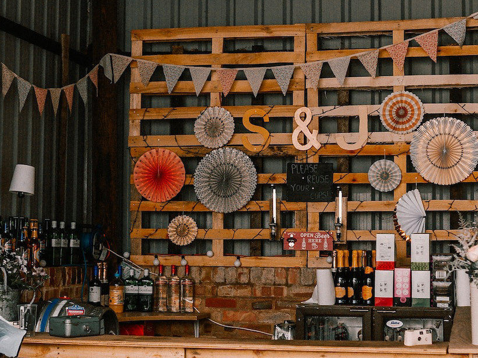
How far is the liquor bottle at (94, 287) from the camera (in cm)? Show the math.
Endpoints: (96, 264), (94, 304)
Actual size ~ 28.3 cm
Size in the image = sqrt((96 - 94)**2 + (304 - 264)**2) = 40 px
Focal length ~ 910 px
Depth = focal length * actual size / size in the image = 910 * 28.3 / 40 = 643.8 cm
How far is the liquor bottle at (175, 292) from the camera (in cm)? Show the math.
Endpoints: (174, 265), (174, 312)
Actual size ~ 35.3 cm
Size in the image = 312 - 265 = 47 px
Depth = focal length * actual size / size in the image = 910 * 35.3 / 47 = 683.5 cm
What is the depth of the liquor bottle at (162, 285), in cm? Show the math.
Endpoints: (161, 264), (160, 312)
Actual size ~ 36.3 cm
Size in the image = sqrt((161 - 160)**2 + (312 - 264)**2) = 48 px
Depth = focal length * actual size / size in the image = 910 * 36.3 / 48 = 688.2 cm
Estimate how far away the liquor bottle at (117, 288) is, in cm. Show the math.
Endpoints: (119, 265), (118, 313)
Actual size ~ 32.4 cm
Size in the image = sqrt((119 - 118)**2 + (313 - 265)**2) = 48 px
Depth = focal length * actual size / size in the image = 910 * 32.4 / 48 = 614.2 cm
